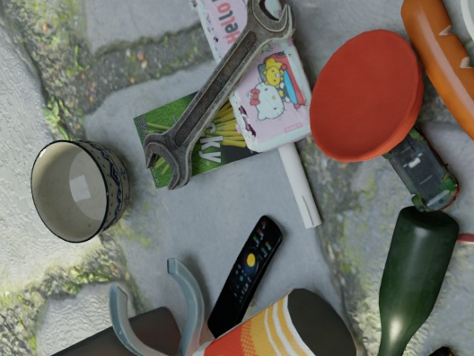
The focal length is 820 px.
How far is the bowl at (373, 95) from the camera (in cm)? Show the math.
Opposite edges: (366, 31), (366, 160)
Actual span ≈ 11.4 cm
Span in the image = 160 - 31 = 129 px
Depth = focal length · actual span / span in the image = 820 · 11.4 / 129 = 72.5 cm
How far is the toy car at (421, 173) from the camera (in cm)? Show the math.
Opposite edges: (400, 142), (446, 207)
Actual span ≈ 7.1 cm
Span in the image = √((446 - 400)² + (207 - 142)²) = 80 px
Depth = focal length · actual span / span in the image = 820 · 7.1 / 80 = 72.8 cm
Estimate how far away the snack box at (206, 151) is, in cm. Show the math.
Opposite edges: (140, 143), (233, 110)
Actual span ≈ 10.2 cm
Span in the image = √((233 - 140)² + (143 - 110)²) = 99 px
Depth = focal length · actual span / span in the image = 820 · 10.2 / 99 = 84.5 cm
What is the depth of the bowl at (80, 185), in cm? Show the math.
Opposite edges: (80, 141), (80, 243)
Actual span ≈ 11.5 cm
Span in the image = 243 - 141 = 102 px
Depth = focal length · actual span / span in the image = 820 · 11.5 / 102 = 92.5 cm
